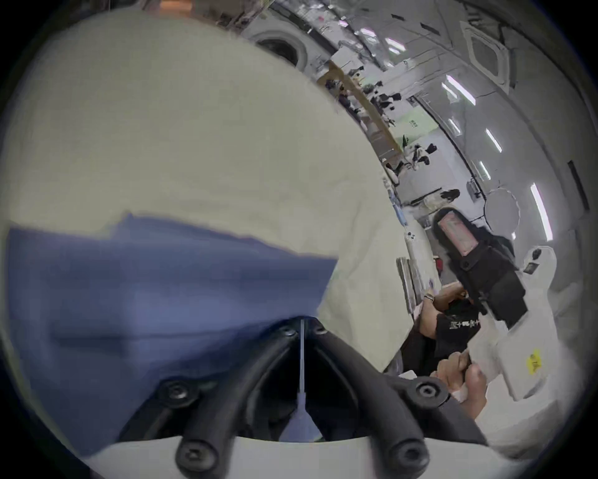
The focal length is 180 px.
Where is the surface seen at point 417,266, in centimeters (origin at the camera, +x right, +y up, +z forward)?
(46.7, -10.4, 59.6)

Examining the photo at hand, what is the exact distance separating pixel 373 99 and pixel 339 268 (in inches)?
93.37

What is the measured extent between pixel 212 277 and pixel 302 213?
138 mm

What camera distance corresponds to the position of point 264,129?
8.71 inches

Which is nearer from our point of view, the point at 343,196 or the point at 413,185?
the point at 343,196

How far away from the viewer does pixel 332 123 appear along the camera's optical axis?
0.488 meters

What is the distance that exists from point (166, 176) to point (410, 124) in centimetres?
564.5

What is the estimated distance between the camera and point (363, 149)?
2.170 feet

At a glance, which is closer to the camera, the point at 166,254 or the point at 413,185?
the point at 166,254

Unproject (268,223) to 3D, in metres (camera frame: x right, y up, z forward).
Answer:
(-0.030, 0.017, 0.173)

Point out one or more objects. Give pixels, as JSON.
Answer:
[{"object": "blue short-sleeved shirt", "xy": [130, 308]}]

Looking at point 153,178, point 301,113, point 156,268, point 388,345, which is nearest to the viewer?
point 156,268

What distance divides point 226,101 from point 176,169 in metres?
0.150

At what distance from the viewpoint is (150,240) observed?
0.084 meters

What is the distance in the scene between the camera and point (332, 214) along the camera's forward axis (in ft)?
0.872

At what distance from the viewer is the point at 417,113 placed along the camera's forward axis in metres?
3.452

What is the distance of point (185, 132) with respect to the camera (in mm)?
130

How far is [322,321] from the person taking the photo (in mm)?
173
